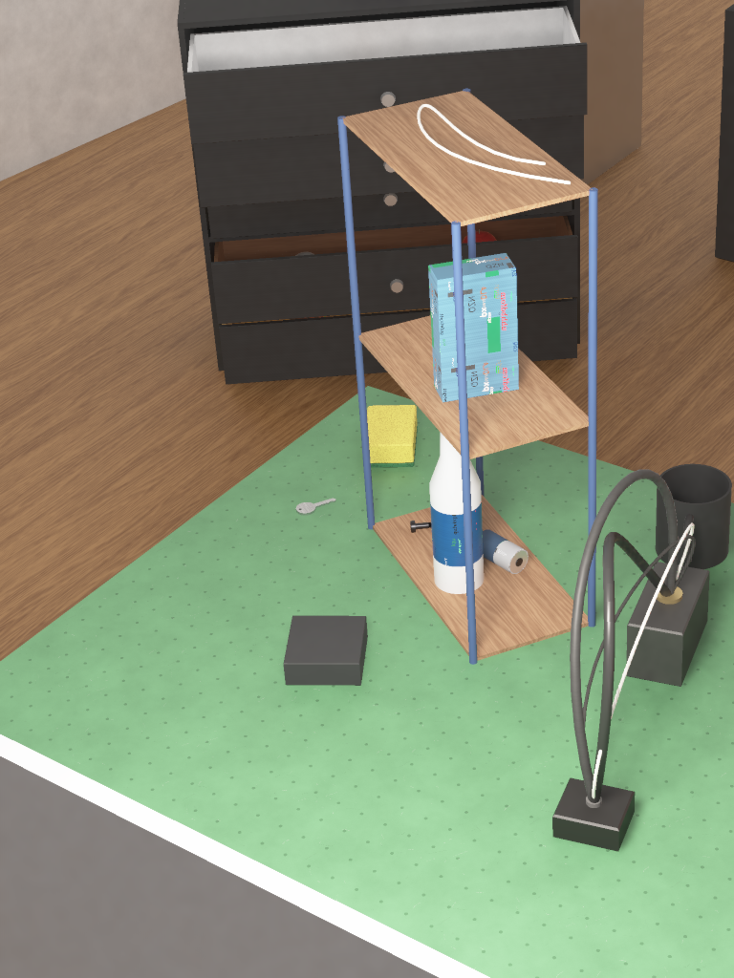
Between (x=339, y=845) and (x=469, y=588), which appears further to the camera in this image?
(x=469, y=588)

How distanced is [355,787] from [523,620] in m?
0.332

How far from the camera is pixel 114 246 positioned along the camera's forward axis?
4.687 metres

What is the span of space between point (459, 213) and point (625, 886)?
68.7 cm

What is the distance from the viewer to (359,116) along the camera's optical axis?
216.2 cm

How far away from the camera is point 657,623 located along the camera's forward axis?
2.147m

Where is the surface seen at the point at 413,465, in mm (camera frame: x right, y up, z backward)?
(61, 31, -2578)

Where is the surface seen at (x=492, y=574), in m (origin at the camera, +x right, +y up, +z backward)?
(0.152, -0.103, -2.360)

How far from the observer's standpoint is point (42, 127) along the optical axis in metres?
5.091

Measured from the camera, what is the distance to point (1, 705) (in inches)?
87.31

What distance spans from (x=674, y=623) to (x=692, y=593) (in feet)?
0.193

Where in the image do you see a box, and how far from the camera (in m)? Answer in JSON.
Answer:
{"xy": [481, 327], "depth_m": 2.129}

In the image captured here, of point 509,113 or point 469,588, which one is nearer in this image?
point 469,588

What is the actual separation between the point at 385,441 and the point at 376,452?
0.061 feet

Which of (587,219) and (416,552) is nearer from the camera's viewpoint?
(416,552)

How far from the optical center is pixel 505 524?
2446mm

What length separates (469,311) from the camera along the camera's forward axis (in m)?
2.115

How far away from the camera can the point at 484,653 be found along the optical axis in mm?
2234
